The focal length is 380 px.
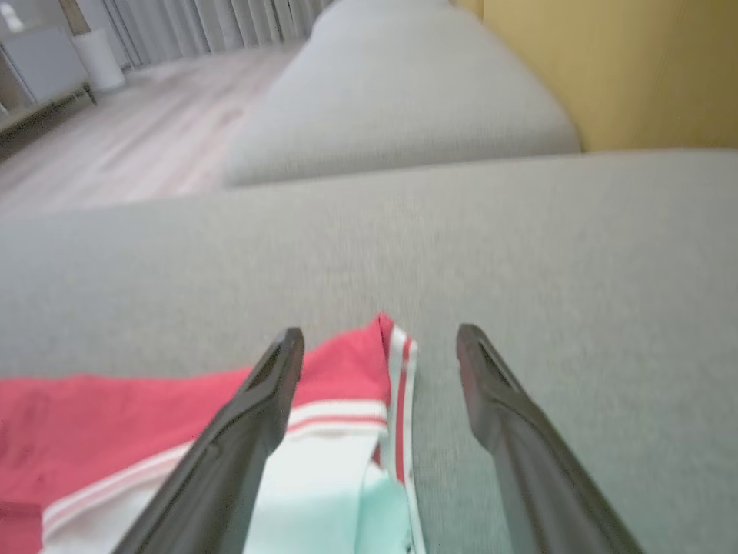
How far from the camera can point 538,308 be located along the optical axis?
0.754 ft

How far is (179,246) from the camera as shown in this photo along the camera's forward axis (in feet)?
1.121

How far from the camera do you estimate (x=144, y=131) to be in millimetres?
1984

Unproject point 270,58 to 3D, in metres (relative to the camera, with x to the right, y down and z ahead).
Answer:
(-0.714, -1.574, 2.861)

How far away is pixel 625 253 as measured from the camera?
258 millimetres

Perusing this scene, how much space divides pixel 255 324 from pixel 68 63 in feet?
10.315

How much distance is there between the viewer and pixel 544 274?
9.89 inches

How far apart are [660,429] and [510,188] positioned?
0.232m

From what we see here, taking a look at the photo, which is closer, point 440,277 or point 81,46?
point 440,277

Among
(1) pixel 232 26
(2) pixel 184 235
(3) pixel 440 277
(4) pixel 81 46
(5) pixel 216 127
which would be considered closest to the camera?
(3) pixel 440 277

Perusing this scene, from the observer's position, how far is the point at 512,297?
9.37 inches

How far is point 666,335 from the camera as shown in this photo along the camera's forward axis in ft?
0.672

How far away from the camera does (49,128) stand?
237.0 cm

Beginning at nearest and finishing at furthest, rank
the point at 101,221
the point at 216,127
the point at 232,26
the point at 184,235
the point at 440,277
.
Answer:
the point at 440,277
the point at 184,235
the point at 101,221
the point at 216,127
the point at 232,26

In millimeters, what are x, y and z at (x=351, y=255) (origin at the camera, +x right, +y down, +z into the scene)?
(-13, -16, 292)

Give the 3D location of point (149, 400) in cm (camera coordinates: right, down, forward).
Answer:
(-11.7, 6.6, 19.8)

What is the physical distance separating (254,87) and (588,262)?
2.461 meters

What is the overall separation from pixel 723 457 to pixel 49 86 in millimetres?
3188

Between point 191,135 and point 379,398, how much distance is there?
1.972 meters

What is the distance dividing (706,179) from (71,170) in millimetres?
2181

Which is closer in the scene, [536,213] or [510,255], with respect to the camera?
[510,255]

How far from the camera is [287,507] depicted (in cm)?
14.8

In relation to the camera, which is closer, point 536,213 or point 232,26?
point 536,213
